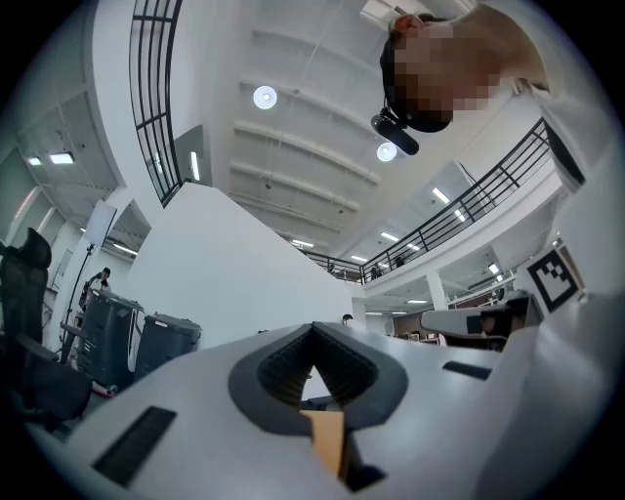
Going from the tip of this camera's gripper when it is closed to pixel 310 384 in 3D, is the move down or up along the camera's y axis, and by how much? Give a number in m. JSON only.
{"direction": "down", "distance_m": 2.060}

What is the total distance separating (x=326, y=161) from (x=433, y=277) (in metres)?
4.981

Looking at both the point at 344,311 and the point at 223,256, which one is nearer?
the point at 223,256

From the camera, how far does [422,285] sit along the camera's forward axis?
14.754 ft

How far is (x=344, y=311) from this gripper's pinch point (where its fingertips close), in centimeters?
302.2

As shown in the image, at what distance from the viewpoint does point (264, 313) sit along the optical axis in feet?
7.076

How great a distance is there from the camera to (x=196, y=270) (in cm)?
197.1

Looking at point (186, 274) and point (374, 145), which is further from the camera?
point (374, 145)

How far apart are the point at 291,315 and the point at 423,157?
19.379 ft

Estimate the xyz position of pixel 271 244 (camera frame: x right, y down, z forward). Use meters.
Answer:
(-0.800, -0.099, 2.818)

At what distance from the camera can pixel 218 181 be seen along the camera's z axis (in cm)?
427.6

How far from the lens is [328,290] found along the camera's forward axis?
289.1 cm

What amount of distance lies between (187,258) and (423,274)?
17.257ft

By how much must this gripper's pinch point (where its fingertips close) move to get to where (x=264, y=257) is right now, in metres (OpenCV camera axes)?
(-0.898, 0.086, 2.505)

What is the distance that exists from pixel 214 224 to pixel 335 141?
4446 mm

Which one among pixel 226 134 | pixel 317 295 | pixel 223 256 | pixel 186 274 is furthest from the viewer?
pixel 226 134

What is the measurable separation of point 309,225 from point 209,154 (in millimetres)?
5329

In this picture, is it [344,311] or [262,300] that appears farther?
[344,311]

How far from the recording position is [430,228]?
5285 millimetres

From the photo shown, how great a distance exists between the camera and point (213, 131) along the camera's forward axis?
277.6 centimetres

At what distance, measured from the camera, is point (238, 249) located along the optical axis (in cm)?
246.3

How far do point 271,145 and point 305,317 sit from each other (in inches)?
207.34

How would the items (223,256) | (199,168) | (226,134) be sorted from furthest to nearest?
(199,168)
(226,134)
(223,256)

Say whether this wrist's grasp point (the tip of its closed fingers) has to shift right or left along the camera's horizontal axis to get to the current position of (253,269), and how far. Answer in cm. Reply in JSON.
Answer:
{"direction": "left", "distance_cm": 103.0}

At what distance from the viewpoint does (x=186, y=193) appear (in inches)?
95.16

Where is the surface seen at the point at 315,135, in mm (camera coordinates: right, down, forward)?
(96, -3715, 4077)

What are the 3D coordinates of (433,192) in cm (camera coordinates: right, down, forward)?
(478.5, -227.0, 471.0)
